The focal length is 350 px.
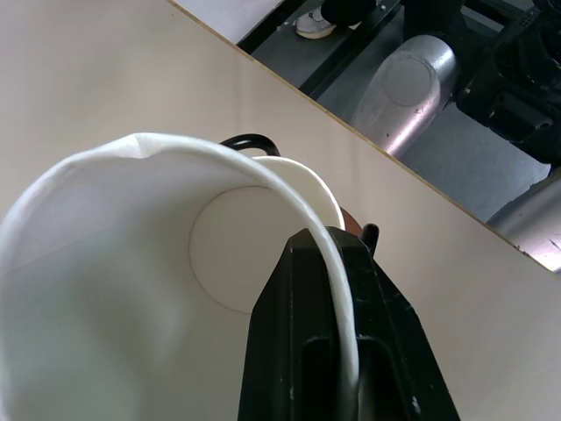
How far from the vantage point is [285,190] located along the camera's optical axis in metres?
0.067

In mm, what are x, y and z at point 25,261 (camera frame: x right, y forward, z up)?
(-54, 72, -10)

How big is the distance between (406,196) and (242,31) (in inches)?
37.50

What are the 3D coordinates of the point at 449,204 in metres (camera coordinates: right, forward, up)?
(0.125, 0.256, 0.006)

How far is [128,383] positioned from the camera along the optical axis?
0.102 m

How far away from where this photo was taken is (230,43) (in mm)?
313

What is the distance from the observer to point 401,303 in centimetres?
6.2

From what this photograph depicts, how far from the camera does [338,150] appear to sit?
0.277 m

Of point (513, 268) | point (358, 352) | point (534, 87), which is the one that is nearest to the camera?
point (358, 352)

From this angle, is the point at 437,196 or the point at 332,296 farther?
the point at 437,196

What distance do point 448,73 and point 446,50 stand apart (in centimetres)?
2.5

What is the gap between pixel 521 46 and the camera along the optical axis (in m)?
0.319

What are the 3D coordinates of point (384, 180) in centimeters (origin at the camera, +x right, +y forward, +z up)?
(8.0, 26.6, 2.5)

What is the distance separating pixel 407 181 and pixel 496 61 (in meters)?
0.204

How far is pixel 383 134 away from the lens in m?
0.432

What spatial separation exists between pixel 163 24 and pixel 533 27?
1.111 feet

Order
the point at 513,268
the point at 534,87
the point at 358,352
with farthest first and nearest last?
the point at 534,87 → the point at 513,268 → the point at 358,352

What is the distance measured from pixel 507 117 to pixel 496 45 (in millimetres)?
78

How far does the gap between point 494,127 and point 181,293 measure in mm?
409

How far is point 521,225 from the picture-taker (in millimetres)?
385

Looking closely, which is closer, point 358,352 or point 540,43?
point 358,352

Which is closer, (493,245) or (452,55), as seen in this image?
(493,245)

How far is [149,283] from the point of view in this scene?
12.4 cm
